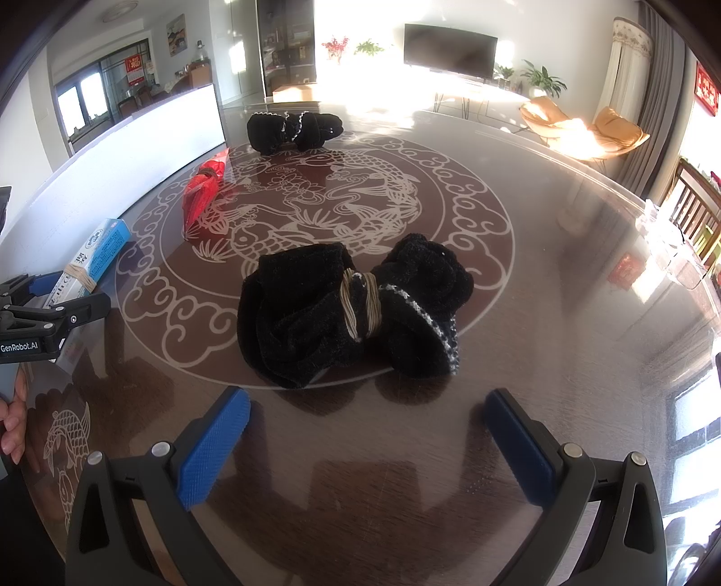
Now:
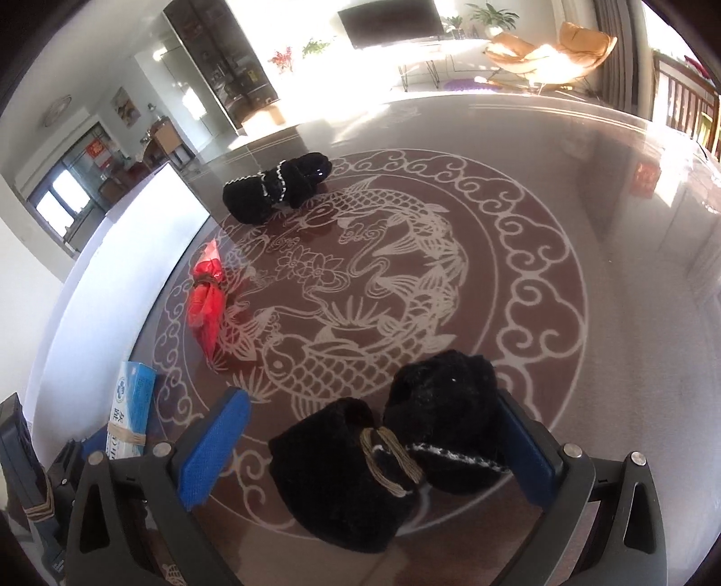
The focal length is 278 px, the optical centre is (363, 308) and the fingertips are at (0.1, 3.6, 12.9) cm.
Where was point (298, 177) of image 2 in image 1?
[314, 128]
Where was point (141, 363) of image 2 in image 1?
[122, 221]
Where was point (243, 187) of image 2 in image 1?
[267, 120]
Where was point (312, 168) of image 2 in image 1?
[326, 125]
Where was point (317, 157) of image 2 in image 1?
[334, 119]
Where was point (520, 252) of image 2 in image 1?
[466, 219]
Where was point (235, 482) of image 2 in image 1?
[162, 322]
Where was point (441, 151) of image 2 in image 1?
[433, 149]
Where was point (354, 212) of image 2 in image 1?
[346, 164]
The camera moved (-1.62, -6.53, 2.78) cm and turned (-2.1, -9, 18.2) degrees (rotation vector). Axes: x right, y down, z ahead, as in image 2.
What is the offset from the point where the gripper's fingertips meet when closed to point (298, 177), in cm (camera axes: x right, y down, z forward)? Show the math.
Match in image 1: (314, 128)
Lens distortion: too large to triangulate
Depth ≈ 21.4 cm
Right of the camera ≈ -5.5 cm
Down from the camera ≈ -11.2 cm
Offset = (right, down, depth) - fingertips = (-5.5, -11.2, 21.4) - (0.1, 3.6, 12.9) = (-5.6, -14.8, 8.5) cm
Between the fingers? no
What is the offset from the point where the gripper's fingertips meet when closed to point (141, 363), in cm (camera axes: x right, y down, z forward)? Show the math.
Match in image 1: (122, 221)
Lens distortion: too large to triangulate
Depth ≈ 17.5 cm
Right of the camera ≈ -18.8 cm
Down from the camera ≈ 4.6 cm
Offset = (right, down, depth) - fingertips = (-18.8, 4.6, 17.5) - (0.1, 3.6, 12.9) = (-18.9, 1.0, 4.6) cm
Between the fingers? no
